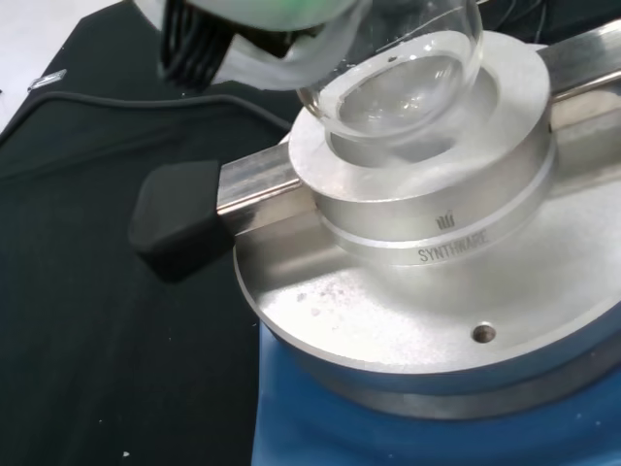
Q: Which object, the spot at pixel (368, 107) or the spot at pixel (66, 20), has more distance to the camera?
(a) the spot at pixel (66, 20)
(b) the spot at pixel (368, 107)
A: a
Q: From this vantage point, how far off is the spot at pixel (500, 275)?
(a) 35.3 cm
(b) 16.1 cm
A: b
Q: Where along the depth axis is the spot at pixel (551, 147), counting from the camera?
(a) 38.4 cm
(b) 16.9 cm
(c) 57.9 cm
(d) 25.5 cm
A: b
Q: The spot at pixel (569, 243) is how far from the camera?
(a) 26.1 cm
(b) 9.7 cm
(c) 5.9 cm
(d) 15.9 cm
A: d
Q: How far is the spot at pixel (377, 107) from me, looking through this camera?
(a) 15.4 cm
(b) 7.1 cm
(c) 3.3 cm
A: a
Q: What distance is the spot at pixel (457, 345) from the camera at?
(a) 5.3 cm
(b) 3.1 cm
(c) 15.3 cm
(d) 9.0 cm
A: c
